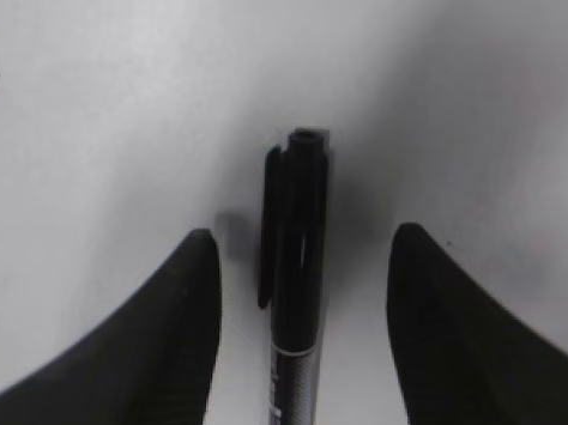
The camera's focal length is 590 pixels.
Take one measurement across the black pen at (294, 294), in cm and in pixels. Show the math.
Actual size ≈ 1.5 cm
Edge pixels: (258, 292), (321, 296)
Size in pixels = √((321 - 258)² + (296 - 292)²) = 63 px
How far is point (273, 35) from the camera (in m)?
0.119
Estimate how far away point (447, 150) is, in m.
0.127
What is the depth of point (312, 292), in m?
0.130
